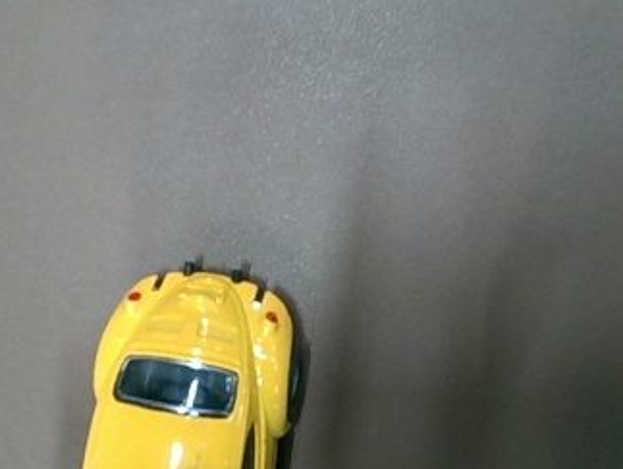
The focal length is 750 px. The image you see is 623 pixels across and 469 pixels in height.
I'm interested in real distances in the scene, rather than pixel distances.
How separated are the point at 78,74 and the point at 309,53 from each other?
5.7 centimetres

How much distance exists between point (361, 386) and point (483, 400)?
2.9cm

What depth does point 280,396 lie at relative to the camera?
0.17 meters

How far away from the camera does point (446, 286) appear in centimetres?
17.7

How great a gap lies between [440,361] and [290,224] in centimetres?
4.8

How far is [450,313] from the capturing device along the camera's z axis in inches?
6.97

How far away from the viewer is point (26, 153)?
184 millimetres

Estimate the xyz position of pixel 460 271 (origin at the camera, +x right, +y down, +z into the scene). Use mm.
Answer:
(34, 9, 176)

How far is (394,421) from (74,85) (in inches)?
4.45

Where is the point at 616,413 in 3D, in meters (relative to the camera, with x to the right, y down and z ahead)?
(0.070, 0.042, 0.175)

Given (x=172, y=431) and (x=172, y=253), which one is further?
(x=172, y=253)

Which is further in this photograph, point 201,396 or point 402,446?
point 402,446

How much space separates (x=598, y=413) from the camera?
175 millimetres

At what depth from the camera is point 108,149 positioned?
0.18 metres

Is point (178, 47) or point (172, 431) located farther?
point (178, 47)

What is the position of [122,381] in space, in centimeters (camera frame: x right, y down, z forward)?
(-4.2, 3.2, 16.2)

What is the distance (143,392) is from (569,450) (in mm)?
100

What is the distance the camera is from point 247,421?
16.0 cm

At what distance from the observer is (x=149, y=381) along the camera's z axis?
0.526 feet

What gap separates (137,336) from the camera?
0.17 metres

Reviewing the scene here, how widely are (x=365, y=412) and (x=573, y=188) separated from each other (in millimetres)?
71
